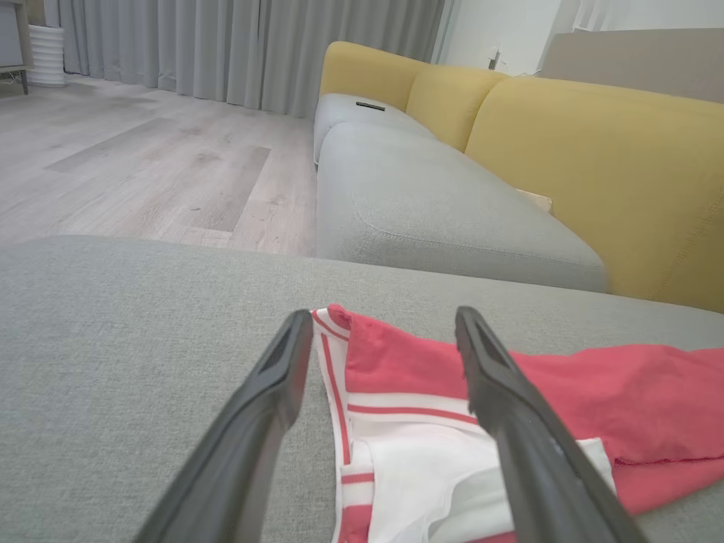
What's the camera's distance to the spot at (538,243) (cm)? The spot at (538,243) sits about 70.0 centimeters away.
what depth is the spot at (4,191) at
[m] Around 1.170 meters.
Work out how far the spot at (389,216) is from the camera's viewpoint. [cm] 66.2 centimeters or so.
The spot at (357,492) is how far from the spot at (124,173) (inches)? That's roughly 66.8 inches.
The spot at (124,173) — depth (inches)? Maybe 58.8 inches.
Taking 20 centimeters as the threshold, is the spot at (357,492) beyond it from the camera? No
